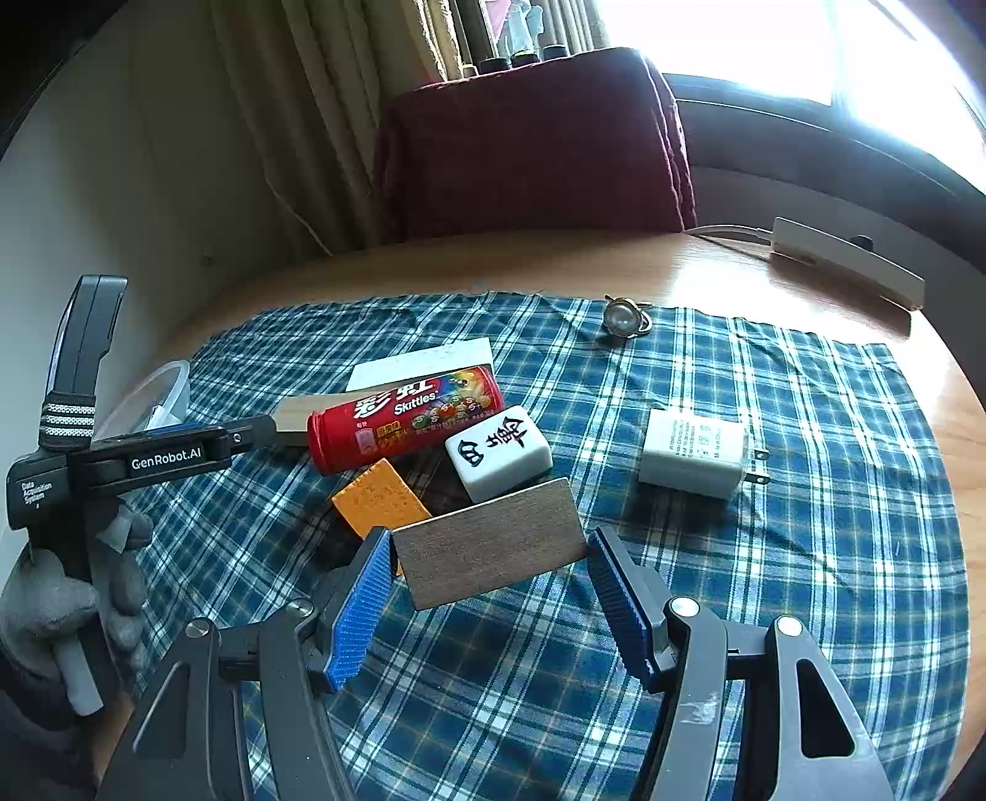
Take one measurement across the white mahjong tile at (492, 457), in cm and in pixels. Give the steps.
Actual size ≈ 3.9 cm
Opposite edges: (457, 475), (542, 433)
Size in the image = sqrt((542 - 457)^2 + (475 - 433)^2) = 95 px
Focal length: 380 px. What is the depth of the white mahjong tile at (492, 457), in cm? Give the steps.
Distance from the camera = focal length * actual size / size in the image = 380 * 3.9 / 95 = 15.6 cm
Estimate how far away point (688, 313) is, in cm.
23.2
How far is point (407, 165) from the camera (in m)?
0.467
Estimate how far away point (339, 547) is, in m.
0.162
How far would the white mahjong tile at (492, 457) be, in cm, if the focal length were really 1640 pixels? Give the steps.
Distance from the camera = focal length * actual size / size in the image = 1640 * 3.9 / 95 = 67.3 cm
